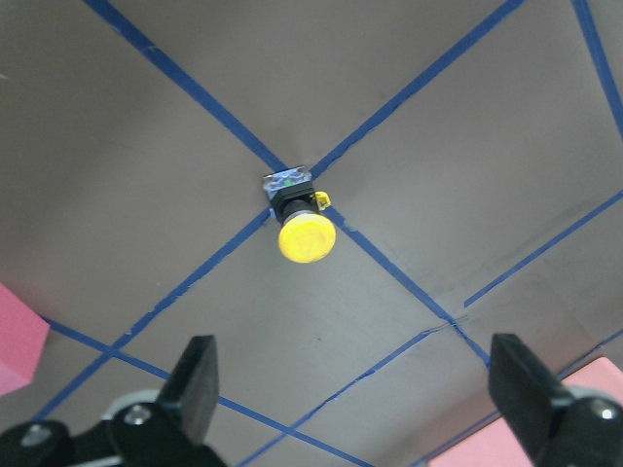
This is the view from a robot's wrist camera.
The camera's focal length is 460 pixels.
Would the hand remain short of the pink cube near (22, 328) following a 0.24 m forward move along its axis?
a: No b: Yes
a
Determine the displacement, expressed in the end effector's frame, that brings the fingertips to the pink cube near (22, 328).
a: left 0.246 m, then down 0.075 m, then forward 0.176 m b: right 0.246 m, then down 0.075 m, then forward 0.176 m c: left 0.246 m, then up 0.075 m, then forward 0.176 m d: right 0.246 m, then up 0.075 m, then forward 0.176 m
a
